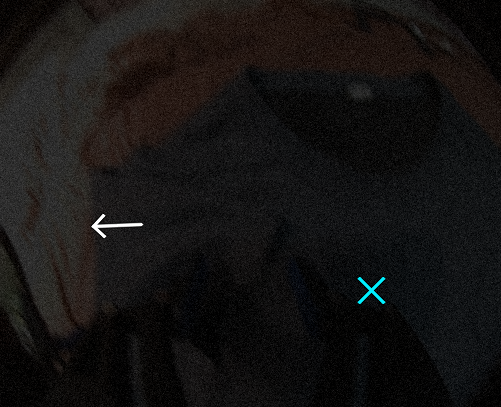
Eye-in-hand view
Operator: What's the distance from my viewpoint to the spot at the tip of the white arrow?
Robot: 16.7 cm.
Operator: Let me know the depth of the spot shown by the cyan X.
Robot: 10.6 cm.
